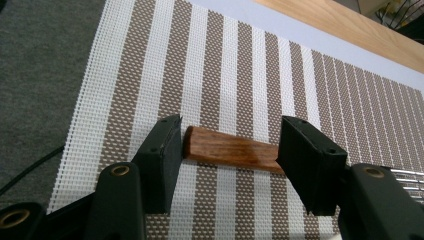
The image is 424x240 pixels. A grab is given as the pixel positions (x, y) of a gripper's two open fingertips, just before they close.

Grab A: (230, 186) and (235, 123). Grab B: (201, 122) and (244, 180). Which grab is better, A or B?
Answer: A

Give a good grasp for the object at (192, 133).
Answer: [[231, 190], [235, 120]]

